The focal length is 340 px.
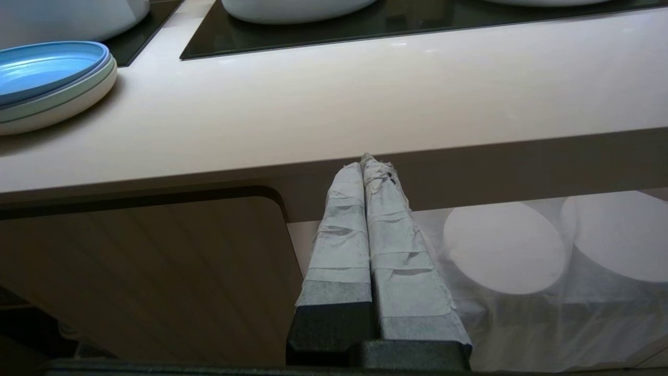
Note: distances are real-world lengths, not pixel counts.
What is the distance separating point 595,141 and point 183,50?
21.91 inches

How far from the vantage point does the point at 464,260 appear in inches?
26.36

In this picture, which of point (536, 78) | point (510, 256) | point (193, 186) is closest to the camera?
point (193, 186)

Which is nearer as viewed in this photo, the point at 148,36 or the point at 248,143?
the point at 248,143

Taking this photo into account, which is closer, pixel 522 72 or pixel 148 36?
pixel 522 72

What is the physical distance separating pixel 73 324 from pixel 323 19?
0.615 metres

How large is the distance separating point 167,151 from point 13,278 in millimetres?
279

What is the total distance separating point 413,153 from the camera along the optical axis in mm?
303

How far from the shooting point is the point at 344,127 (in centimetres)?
33.4

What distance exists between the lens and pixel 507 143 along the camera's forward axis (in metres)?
0.305

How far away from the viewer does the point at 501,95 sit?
1.177ft

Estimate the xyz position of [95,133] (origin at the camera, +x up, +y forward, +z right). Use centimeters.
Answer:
(6.2, 36.3, -27.0)

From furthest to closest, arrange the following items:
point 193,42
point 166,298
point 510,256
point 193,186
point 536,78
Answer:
point 510,256 → point 193,42 → point 166,298 → point 536,78 → point 193,186

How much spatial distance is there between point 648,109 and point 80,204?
1.879 feet

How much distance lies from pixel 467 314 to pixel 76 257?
24.66 inches

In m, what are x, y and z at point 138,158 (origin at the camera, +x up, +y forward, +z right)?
(0.030, 0.322, -0.196)

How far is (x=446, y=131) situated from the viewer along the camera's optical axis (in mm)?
319

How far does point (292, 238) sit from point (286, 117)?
0.136 meters

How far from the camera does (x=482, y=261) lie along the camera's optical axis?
66.5 centimetres

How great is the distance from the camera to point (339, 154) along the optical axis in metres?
0.304

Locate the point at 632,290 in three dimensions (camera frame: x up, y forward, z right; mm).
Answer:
(-200, 645, 581)

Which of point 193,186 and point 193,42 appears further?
point 193,42

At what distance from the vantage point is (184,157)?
0.316 m
